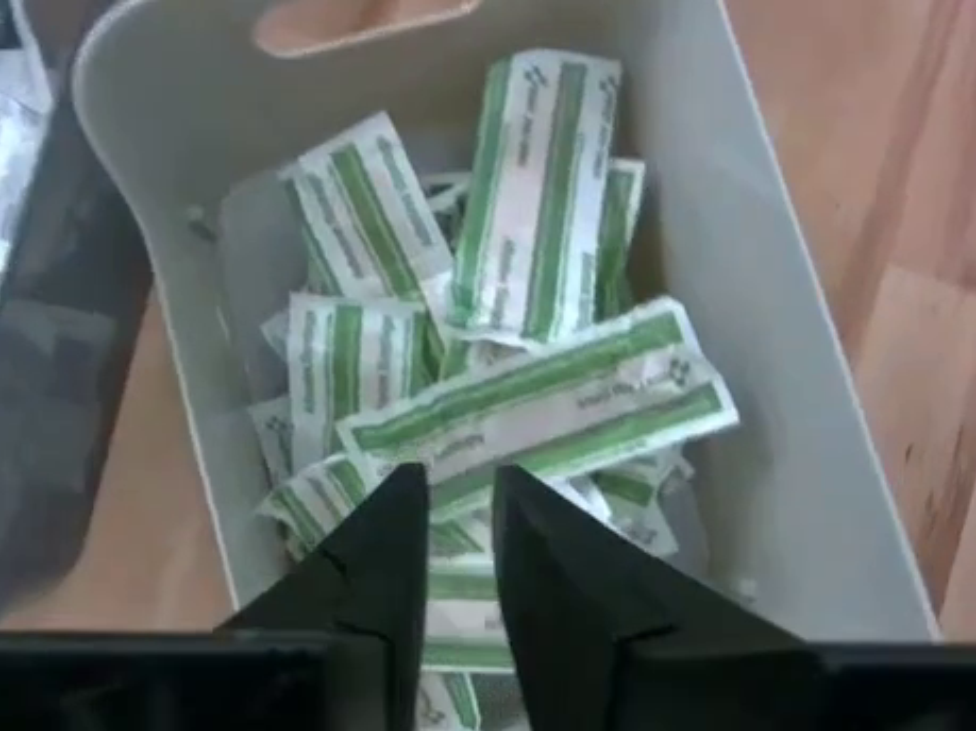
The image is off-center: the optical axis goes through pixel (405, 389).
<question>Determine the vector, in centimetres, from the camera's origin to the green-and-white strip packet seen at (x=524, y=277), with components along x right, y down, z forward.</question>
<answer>(2.9, -2.7, 17.0)</answer>
